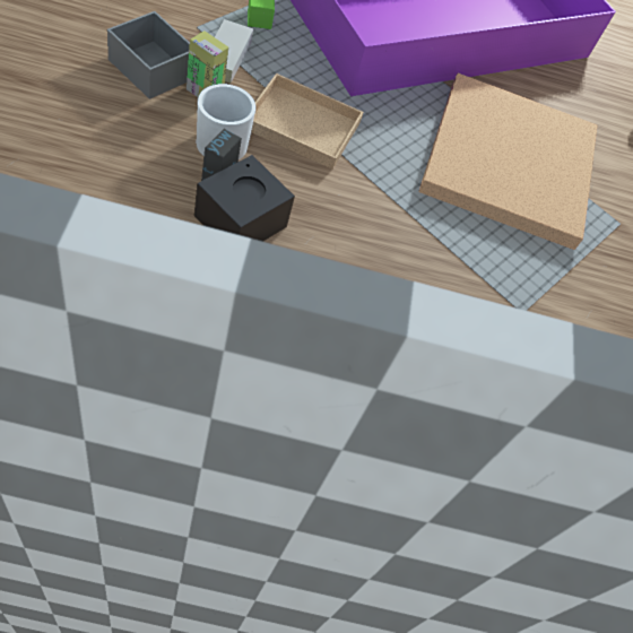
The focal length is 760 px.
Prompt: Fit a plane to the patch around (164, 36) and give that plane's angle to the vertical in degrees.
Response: ~0 degrees.

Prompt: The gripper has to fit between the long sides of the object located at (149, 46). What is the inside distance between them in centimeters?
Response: ~5.9 cm.

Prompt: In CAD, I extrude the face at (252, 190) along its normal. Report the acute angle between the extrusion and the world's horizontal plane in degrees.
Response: ~90 degrees.

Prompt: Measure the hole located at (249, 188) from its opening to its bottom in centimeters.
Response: ~0.4 cm.

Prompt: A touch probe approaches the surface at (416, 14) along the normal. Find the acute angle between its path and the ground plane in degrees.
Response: ~90 degrees.

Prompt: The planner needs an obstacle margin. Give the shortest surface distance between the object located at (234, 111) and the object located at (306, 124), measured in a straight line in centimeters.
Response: ~0.6 cm.

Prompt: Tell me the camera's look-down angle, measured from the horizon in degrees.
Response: ~55 degrees.

